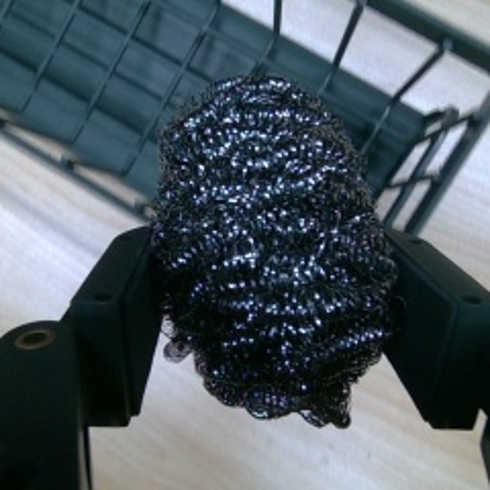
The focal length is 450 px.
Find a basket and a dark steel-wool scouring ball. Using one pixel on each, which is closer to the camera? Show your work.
Basket: pixel (76, 72), depth ≈ 21.0 cm
Dark steel-wool scouring ball: pixel (276, 266), depth ≈ 6.9 cm
Depths: 6.9 < 21.0
Closer to the camera: dark steel-wool scouring ball
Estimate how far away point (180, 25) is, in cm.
19.5
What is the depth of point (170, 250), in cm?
7.7
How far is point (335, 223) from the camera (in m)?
0.071
